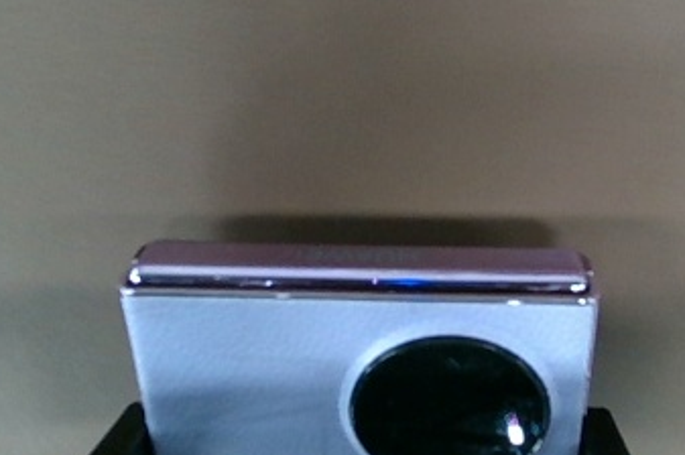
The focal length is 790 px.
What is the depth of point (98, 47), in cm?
12.4
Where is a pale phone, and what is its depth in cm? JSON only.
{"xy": [352, 403], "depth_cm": 12.6}
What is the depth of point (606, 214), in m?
0.14
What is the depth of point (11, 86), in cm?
12.7
